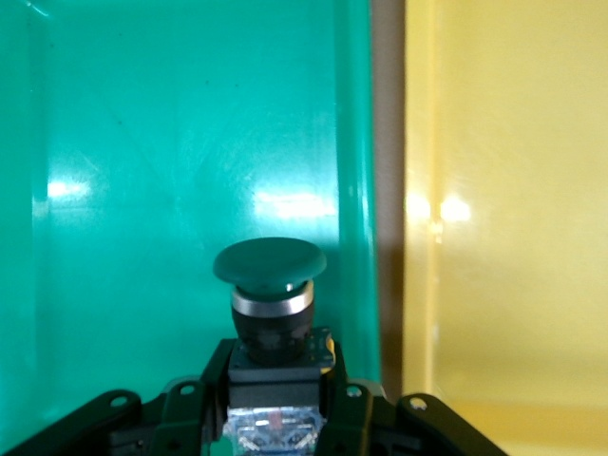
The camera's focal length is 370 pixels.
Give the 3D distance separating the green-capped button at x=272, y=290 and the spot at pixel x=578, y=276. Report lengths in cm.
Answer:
20.0 centimeters
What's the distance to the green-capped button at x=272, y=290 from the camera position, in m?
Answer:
0.120 meters
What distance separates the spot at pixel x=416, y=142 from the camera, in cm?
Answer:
20.3 centimeters
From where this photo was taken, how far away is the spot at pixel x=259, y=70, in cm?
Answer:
23.7 centimeters
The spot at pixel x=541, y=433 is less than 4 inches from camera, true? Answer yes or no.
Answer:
no
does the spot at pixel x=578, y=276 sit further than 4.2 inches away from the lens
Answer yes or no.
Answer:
yes
